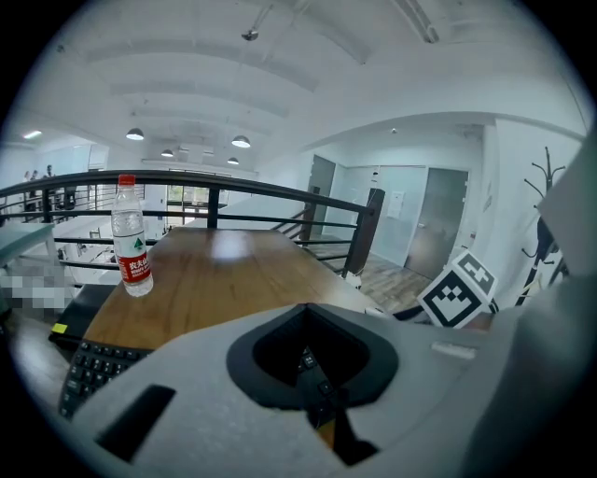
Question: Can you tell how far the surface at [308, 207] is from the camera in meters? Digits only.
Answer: 2.82

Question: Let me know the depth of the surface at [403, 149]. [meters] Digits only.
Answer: 2.61

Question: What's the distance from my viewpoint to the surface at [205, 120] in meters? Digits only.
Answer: 3.11

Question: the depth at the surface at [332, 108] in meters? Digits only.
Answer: 1.98

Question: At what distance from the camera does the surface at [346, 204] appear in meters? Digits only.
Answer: 1.30

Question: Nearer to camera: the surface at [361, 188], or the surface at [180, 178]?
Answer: surface at [180, 178]

